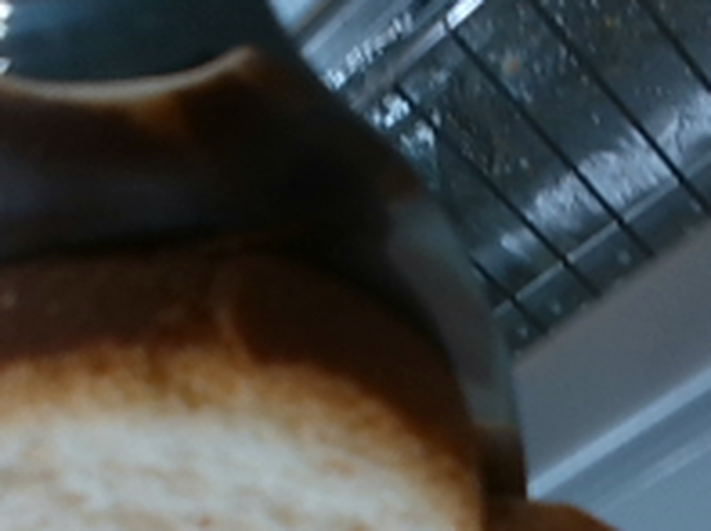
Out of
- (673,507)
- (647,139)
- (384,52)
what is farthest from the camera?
(647,139)

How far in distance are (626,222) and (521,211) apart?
3.4cm

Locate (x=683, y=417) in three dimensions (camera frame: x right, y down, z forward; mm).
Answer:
(52, 24, 176)

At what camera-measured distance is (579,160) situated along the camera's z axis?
1.149 feet

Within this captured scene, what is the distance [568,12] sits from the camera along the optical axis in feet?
1.06

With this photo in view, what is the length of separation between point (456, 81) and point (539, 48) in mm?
26

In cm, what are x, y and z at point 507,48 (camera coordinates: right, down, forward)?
(4.4, -6.3, 32.7)

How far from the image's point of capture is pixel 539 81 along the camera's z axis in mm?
334

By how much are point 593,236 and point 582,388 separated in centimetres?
19.2

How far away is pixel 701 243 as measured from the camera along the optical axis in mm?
176

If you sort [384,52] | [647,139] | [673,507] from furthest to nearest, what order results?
[647,139] → [384,52] → [673,507]

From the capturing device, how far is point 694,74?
336 millimetres

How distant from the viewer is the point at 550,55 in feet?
1.08

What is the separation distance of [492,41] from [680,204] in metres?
0.09

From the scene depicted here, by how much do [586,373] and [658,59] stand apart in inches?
7.09

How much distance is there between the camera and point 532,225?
36.2cm

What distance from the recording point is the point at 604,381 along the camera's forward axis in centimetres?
17.7

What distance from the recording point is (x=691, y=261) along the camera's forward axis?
0.576 feet

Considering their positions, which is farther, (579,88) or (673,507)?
(579,88)

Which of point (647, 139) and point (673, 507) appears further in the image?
point (647, 139)

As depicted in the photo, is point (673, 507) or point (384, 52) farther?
point (384, 52)

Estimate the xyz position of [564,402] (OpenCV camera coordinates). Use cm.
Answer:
(3.4, 2.2, 18.0)

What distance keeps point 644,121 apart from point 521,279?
0.217 feet
